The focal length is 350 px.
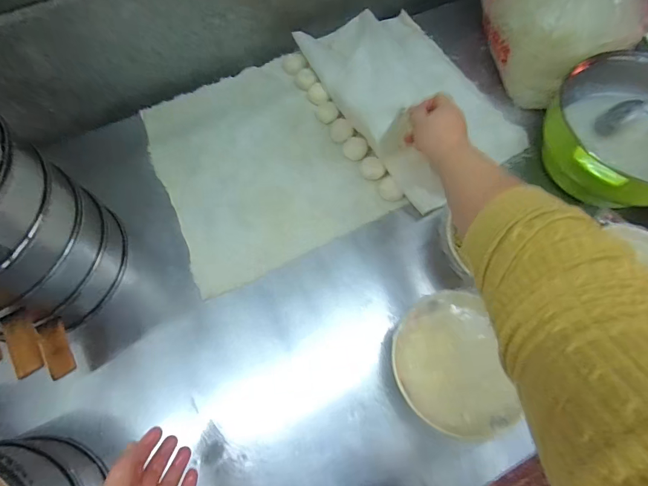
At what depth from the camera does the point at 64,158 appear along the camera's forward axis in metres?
0.724

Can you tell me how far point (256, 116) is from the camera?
0.671 meters

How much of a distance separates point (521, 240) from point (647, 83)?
50.2 centimetres

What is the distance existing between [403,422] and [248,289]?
0.294m

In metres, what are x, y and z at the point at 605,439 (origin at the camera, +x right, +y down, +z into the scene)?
(0.122, 0.085, 0.152)

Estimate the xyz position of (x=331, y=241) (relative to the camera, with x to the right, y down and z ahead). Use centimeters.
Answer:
(1.2, -0.2, 57.4)

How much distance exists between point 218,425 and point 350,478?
18.7 centimetres

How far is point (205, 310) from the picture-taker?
1.764 feet

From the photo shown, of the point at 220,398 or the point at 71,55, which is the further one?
the point at 71,55

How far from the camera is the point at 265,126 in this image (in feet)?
2.174

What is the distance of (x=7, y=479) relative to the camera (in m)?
0.343

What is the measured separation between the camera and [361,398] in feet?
1.615

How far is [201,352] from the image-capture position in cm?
51.6

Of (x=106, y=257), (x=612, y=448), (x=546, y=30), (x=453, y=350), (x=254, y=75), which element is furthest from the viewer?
(x=254, y=75)

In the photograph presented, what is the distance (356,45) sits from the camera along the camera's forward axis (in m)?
0.644

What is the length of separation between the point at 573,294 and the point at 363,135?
47.5cm

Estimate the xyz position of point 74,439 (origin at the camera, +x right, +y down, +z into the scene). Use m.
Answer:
(-0.324, 0.255, 0.454)

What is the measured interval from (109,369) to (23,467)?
0.491ft

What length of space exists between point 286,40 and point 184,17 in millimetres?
211

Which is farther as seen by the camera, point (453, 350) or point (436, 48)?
point (436, 48)

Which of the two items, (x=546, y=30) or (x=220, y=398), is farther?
(x=546, y=30)

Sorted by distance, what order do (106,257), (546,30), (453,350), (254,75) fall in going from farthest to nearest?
(254,75), (546,30), (106,257), (453,350)

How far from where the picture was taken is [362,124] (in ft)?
2.077
